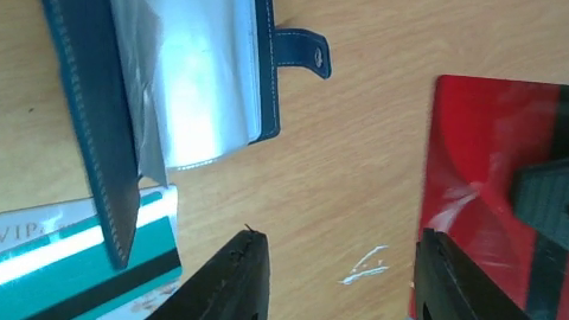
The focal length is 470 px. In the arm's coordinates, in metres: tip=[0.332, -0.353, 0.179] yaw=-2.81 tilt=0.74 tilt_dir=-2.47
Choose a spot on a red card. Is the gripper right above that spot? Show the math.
Red card: pixel (497, 127)
Going straight down, the gripper lands at: (128, 109)
Error right in the image: about 0.067 m
Error up in the image: about 0.013 m, after correcting for the viewing angle (in raw pixels, the point is below the landing spot)
Image right, in the arm's axes = (cos(yaw), sin(yaw)) = (cos(-2.81), sin(-2.81)) = (-0.946, -0.326)
Image up, in the arm's axes = (-sin(yaw), cos(yaw)) = (0.326, -0.946)
Move = error right * image right + error up * image up = 0.067 * (-0.946, -0.326) + 0.013 * (0.326, -0.946) = (-0.059, -0.034) m
Goal = tip + move = (0.332, -0.353) + (-0.059, -0.034) = (0.273, -0.387) m
Length of the move = sqrt((-0.059)^2 + (-0.034)^2) = 0.068 m
Lined up (within 0.02 m)? 0.068 >= 0.02, so no
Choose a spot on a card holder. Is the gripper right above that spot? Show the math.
Card holder: pixel (117, 125)
Going straight down, the gripper lands at: (128, 109)
Error right in the image: about -0.009 m
Error up in the image: about -0.002 m
Image right, in the arm's axes = (cos(yaw), sin(yaw)) = (cos(-2.81), sin(-2.81)) = (-0.946, -0.326)
Image up, in the arm's axes = (-sin(yaw), cos(yaw)) = (0.326, -0.946)
Move = error right * image right + error up * image up = -0.009 * (-0.946, -0.326) + (-0.002) * (0.326, -0.946) = (0.008, 0.005) m
Goal = tip + move = (0.332, -0.353) + (0.008, 0.005) = (0.340, -0.348) m
Length of the move = sqrt(0.008^2 + 0.005^2) = 0.009 m
Lined up (within 0.02 m)? 0.009 < 0.02, so yes
